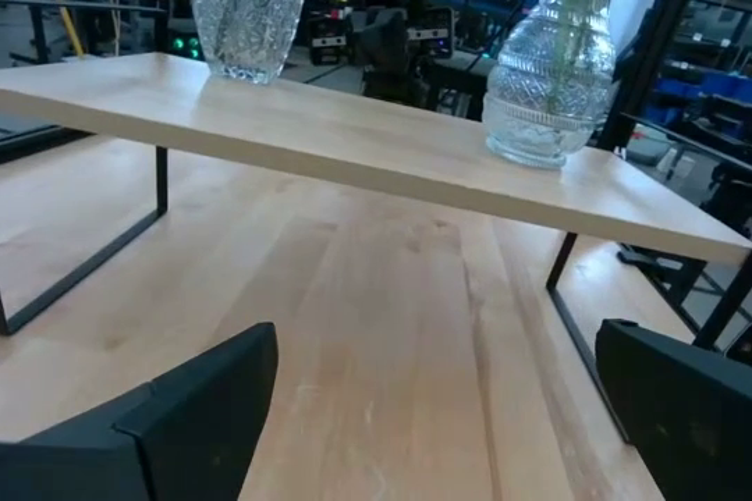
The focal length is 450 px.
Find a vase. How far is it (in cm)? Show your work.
Position in the image: (549, 81)
Endpoints: (494, 69), (609, 90)
Span in the image = √((609 - 494)² + (90 - 69)²) = 117 px
Actual span ≈ 7.2 cm
Depth = focal length × actual span / span in the image = 450 × 7.2 / 117 = 27.7 cm
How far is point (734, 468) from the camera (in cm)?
6.9
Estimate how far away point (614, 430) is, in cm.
30.1
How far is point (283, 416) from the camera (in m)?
0.26
